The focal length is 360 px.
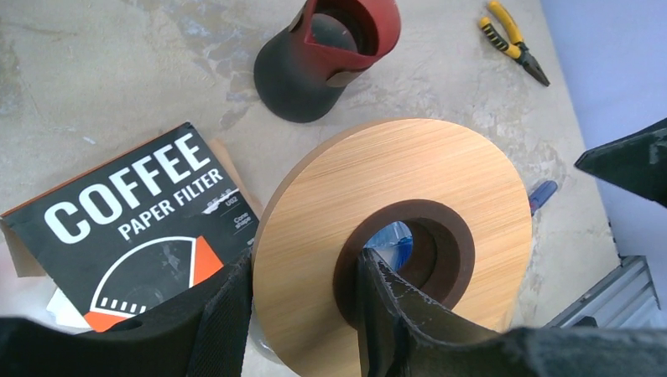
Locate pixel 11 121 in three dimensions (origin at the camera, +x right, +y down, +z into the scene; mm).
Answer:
(-239, -49, 263)

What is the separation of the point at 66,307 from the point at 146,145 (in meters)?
0.116

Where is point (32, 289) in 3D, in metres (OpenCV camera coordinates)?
(-0.213, 0.071, 0.249)

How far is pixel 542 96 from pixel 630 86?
146 mm

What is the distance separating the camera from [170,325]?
0.071m

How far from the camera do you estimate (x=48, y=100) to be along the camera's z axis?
0.275 m

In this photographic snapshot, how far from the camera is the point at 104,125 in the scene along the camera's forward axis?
11.40 inches

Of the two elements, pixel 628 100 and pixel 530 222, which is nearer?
pixel 530 222

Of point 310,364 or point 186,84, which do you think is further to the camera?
point 186,84

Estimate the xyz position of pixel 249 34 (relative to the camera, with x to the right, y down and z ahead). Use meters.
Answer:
(-0.084, -0.153, 0.358)

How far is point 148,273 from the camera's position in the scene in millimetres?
242

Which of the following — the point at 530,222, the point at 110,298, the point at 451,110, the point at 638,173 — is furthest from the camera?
the point at 451,110

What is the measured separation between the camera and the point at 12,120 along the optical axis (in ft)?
0.863

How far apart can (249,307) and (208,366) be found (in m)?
0.047

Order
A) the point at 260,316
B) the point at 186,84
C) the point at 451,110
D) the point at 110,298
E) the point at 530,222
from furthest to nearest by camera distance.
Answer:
the point at 451,110 > the point at 186,84 > the point at 110,298 > the point at 530,222 > the point at 260,316

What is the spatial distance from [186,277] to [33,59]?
0.682 ft

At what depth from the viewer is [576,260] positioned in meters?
0.556

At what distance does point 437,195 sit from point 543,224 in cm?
48.0

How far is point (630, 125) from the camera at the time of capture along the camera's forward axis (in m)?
0.589

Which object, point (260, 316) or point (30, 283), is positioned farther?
point (30, 283)

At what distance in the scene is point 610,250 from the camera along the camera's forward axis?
0.602 m

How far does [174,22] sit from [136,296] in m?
0.242

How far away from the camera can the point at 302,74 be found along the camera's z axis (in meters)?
0.297
